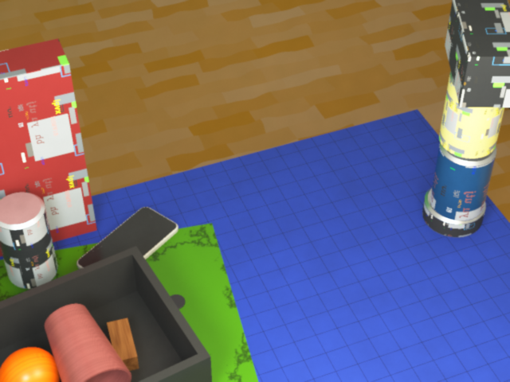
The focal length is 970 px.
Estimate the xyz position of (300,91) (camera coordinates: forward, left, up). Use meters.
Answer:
(2.865, -0.133, 0.295)

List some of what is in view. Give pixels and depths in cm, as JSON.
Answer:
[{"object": "can", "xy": [460, 185], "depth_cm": 127.8}]

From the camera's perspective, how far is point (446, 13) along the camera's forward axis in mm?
3151

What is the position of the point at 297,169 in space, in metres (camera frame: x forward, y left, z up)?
(1.454, -0.064, 0.032)

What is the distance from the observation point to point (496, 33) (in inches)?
44.83

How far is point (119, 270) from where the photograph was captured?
123.7 cm

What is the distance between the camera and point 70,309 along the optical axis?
1.150 metres

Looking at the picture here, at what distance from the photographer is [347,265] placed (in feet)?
4.325

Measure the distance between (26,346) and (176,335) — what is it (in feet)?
0.641

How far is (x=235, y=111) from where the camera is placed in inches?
110.13

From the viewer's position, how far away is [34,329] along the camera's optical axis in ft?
4.016

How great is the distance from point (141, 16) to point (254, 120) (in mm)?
638

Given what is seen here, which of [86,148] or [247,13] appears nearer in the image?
[86,148]

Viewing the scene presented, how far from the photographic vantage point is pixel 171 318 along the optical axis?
3.839 ft

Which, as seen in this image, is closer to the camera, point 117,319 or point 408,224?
point 117,319

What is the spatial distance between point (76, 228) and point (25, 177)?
0.408 feet

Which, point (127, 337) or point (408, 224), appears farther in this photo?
point (408, 224)

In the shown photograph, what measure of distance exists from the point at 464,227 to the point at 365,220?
139 millimetres
